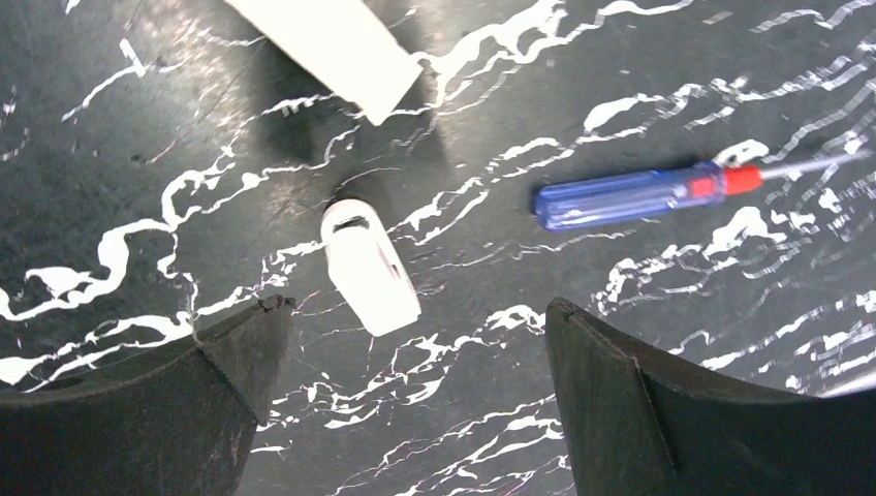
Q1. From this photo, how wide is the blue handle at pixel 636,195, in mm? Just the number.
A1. 23

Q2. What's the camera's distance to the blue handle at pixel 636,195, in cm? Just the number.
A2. 22.3

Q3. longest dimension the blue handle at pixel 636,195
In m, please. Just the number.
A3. 0.099

